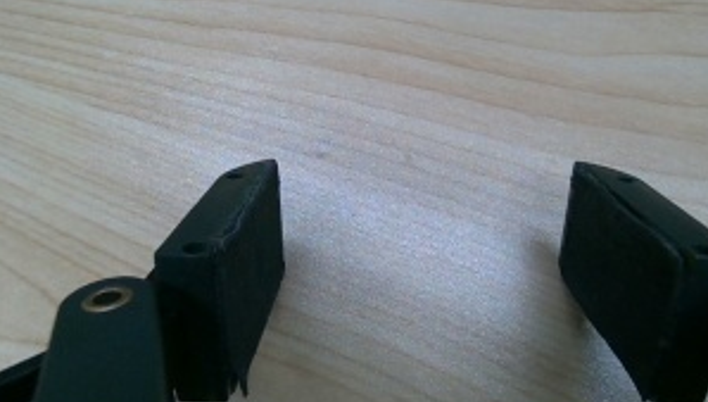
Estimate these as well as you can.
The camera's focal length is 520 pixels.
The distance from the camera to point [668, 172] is 11.4 cm.
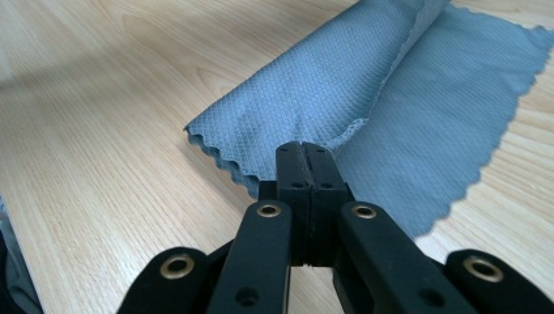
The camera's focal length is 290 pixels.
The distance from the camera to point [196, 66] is 21.5 cm.
